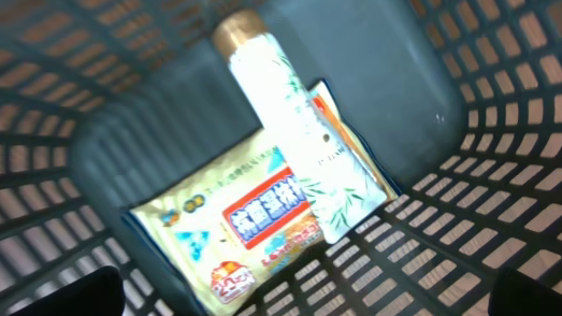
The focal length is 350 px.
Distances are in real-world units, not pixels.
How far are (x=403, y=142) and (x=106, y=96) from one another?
28.9 cm

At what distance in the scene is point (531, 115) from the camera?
286 millimetres

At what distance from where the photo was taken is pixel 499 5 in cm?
26.6

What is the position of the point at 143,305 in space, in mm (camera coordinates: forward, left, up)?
(292, 114, -123)

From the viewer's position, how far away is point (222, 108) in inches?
13.55

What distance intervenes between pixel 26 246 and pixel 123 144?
127 mm

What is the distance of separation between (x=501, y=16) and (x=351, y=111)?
0.497 ft

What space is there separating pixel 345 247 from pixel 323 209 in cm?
5.0

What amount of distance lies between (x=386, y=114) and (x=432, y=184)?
0.284ft

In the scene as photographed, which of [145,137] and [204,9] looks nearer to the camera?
[204,9]

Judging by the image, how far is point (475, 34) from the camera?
30.2 centimetres

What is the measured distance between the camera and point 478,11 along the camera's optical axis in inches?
11.26

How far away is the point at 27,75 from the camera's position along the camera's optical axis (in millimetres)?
222

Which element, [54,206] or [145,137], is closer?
[54,206]

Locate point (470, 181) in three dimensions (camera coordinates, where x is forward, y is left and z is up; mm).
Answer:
(297, -166, -20)

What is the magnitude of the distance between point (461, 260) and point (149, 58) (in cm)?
28.3

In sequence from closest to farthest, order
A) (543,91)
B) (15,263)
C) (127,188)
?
(15,263) < (543,91) < (127,188)

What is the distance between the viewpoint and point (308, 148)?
0.993ft

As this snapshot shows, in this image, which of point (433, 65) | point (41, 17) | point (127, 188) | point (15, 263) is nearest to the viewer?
point (41, 17)

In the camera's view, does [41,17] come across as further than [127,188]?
No

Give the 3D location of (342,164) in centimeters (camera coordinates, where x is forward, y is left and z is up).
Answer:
(30.5, -5.4, -0.6)

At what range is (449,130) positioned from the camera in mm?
367

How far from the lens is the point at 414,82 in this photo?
0.37 m
